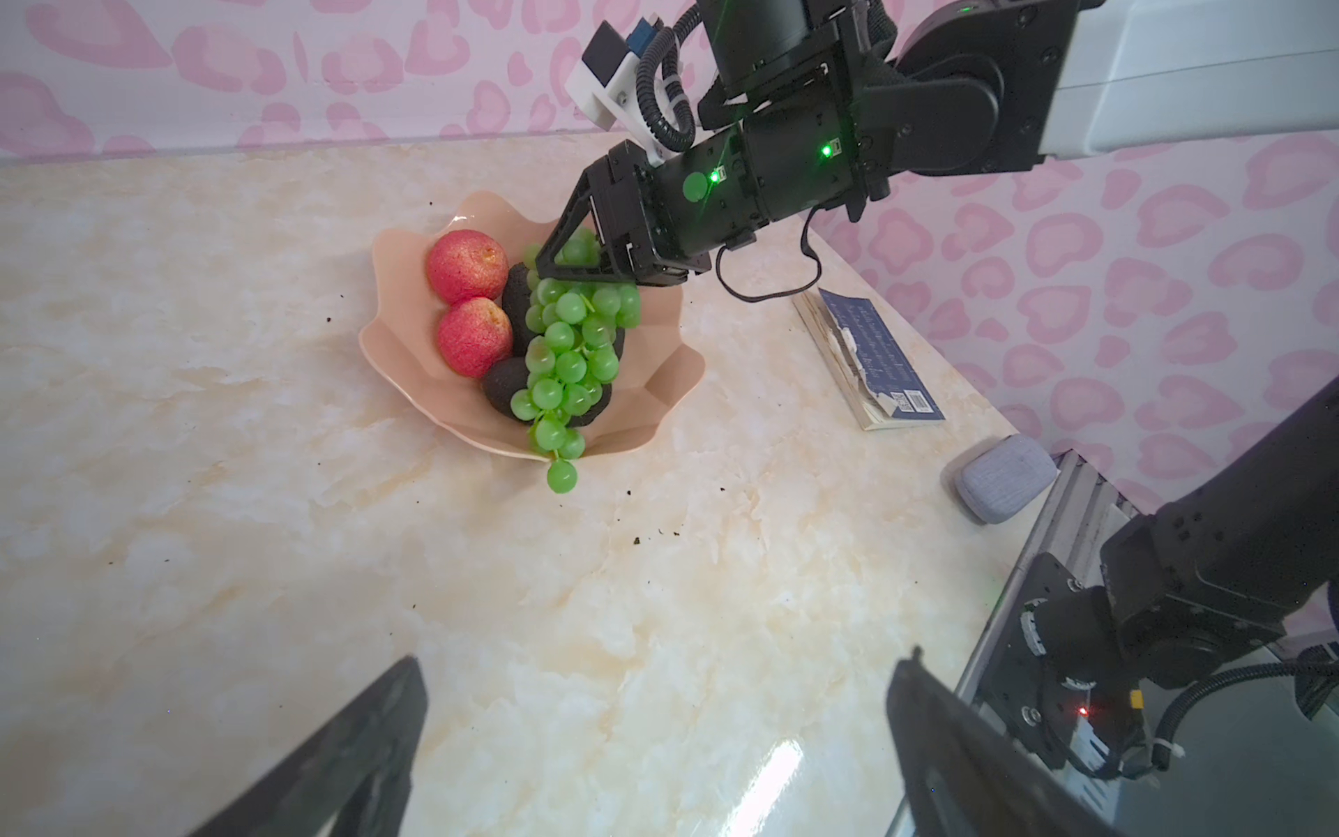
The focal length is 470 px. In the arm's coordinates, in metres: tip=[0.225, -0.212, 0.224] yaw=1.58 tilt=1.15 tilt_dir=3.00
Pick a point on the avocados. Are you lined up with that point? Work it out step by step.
Avocados: at (501, 384)
Going straight down, the gripper lands at: (520, 763)
Gap right in the picture ≈ -0.052 m
Gap up in the picture ≈ 0.199 m
Picture right, in the arm's axes = (cos(yaw), sin(yaw)) = (cos(1.58), sin(1.58)) = (-0.009, 1.000)
Picture up, in the arm's axes = (-sin(yaw), cos(yaw)) = (-1.000, -0.009)
Move = gap right × picture right + gap up × picture up = -0.052 × (-0.009, 1.000) + 0.199 × (-1.000, -0.009) = (-0.199, -0.054) m
Target = tip + move = (0.225, -0.212) + (-0.199, -0.054) = (0.026, -0.266) m
Length of the move = √((-0.199)² + (-0.054)²) = 0.206 m
Lined up (within 0.02 m)? 0.206 ≥ 0.02, so no
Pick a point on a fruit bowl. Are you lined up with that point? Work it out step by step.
Fruit bowl: at (396, 250)
Going straight down, the gripper lands at: (520, 763)
Gap right in the picture ≈ -0.143 m
Gap up in the picture ≈ 0.281 m
Picture right, in the arm's axes = (cos(yaw), sin(yaw)) = (cos(1.58), sin(1.58)) = (-0.009, 1.000)
Picture up, in the arm's axes = (-sin(yaw), cos(yaw)) = (-1.000, -0.009)
Move = gap right × picture right + gap up × picture up = -0.143 × (-0.009, 1.000) + 0.281 × (-1.000, -0.009) = (-0.280, -0.146) m
Target = tip + move = (0.225, -0.212) + (-0.280, -0.146) = (-0.055, -0.358) m
Length of the move = √((-0.280)² + (-0.146)²) = 0.316 m
Lined up (within 0.02 m)? 0.316 ≥ 0.02, so no
